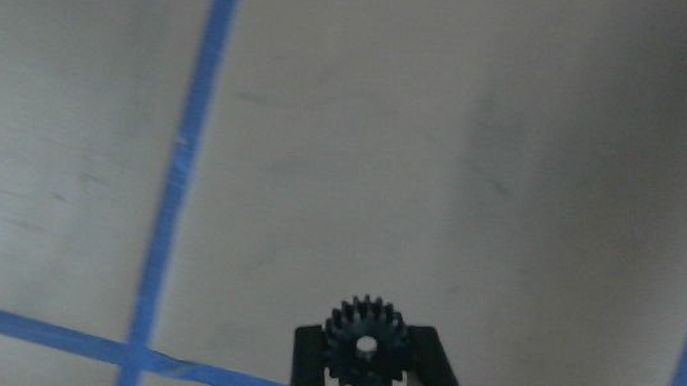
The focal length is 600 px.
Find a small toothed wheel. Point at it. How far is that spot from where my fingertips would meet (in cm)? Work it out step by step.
Where the fingertips would meet: at (364, 364), depth ≈ 16.0 cm
Small toothed wheel: at (367, 355), depth ≈ 14.3 cm
Forward = object depth - fingertip depth = 14.3 - 16.0 = -1.7 cm
Right of the fingertips ≈ -0.1 cm
Down from the fingertips ≈ -0.8 cm
Distance = √(forward² + right² + down²) = √((-1.7)² + (-0.1)² + (-0.8)²) = 1.9 cm
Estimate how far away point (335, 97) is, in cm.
24.5
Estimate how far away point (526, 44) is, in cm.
24.6
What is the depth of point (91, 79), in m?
0.239
